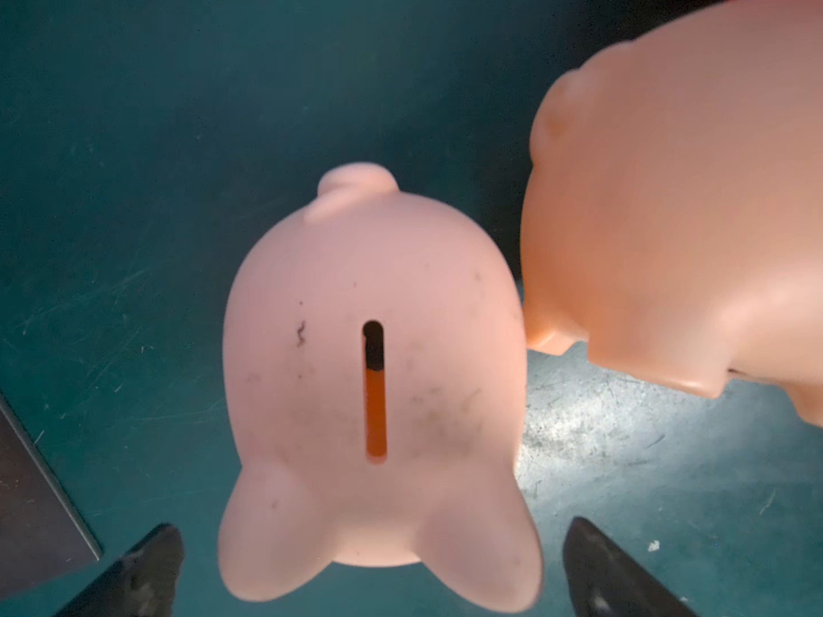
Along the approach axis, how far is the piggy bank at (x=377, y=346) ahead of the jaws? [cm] 2.3
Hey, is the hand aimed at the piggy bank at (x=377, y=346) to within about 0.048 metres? yes
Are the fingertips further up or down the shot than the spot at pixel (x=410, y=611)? up
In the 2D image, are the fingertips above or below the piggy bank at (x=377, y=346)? below
